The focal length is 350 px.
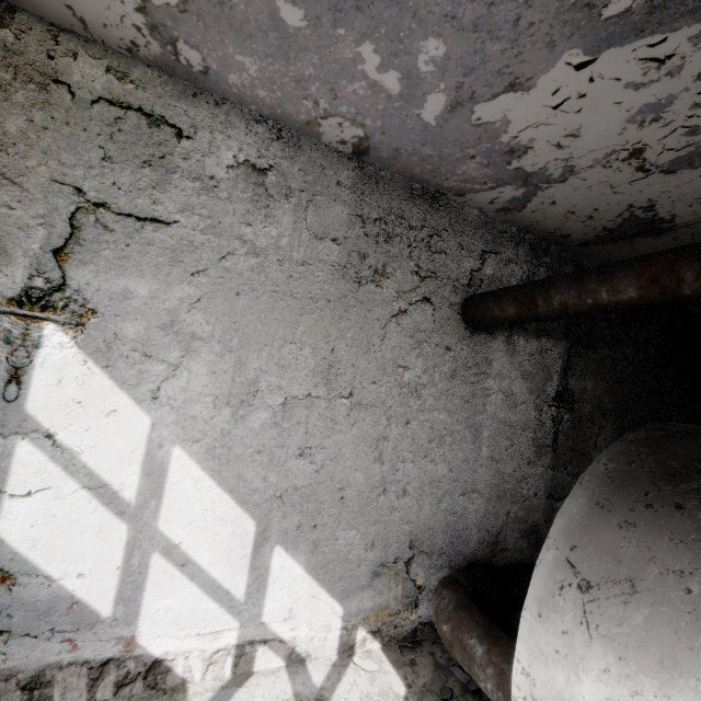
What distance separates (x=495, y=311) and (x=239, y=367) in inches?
145

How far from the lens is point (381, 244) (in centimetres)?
521

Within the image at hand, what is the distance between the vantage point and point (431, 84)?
372 cm

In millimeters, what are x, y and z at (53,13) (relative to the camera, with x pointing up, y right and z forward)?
(3431, -3029, 3570)

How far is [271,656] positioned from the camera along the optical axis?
173 inches

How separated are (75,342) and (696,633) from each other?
520 centimetres

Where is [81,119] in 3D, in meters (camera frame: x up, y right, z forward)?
(2.46, -2.87, 3.74)

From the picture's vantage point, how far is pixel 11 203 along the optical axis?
11.4 feet

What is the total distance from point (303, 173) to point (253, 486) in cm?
415

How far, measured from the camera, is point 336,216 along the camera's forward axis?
194 inches

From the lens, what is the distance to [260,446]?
4.41m

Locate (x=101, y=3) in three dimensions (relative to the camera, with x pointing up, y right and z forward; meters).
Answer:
(3.35, -2.41, 3.39)

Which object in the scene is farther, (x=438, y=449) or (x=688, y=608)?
(x=438, y=449)

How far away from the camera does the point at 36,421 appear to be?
352 cm

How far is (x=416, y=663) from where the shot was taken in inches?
190

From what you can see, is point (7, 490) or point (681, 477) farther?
point (7, 490)

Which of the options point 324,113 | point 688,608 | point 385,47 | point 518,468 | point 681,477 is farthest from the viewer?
point 518,468

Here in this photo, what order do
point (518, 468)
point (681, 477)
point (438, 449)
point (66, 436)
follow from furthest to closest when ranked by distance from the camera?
point (518, 468)
point (438, 449)
point (66, 436)
point (681, 477)

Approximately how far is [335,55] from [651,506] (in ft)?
15.4

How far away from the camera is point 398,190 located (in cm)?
536

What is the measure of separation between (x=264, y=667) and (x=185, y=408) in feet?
11.1

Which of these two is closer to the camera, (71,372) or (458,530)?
(71,372)

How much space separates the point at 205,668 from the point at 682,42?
7833mm
